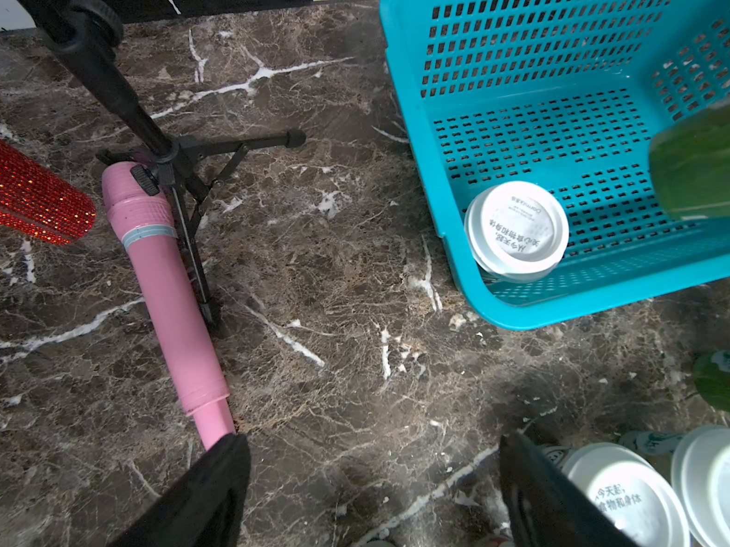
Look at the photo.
> Find the gripper displacement, left-right and up-down in the camera view, that aligns it with the basket at (540, 89).
Right: 0.187 meters, up: 0.099 meters
> Sideways adjustment for the red sparkly microphone at (48, 202)?
Left: 0.201 meters
> Is the cup at (609, 472) right of the gripper or left of it?
Right
> Please report the up or down distance, in the wrist camera image, between the gripper's pointing line and the red sparkly microphone at (48, 202).
Up: 0.036 meters
> what is distance of the cup at (609, 472) to the camera
0.185 meters
> How far from the camera would you say the black tripod stand at (82, 28) is?
0.147 meters
